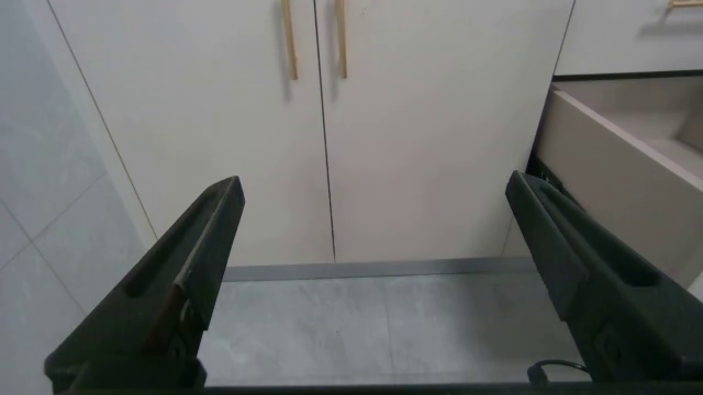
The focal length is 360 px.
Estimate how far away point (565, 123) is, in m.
0.645
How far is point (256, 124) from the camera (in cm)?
67.2
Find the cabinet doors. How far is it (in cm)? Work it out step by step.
Pixel: (441, 131)
Edge pixels: (326, 131), (534, 131)
Span in the image = 534 - 326 = 208 px
Real span ~ 40.6 cm
Distance from the camera = focal length * real span / span in the image = 360 * 40.6 / 208 = 70.3 cm
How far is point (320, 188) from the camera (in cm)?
76.6
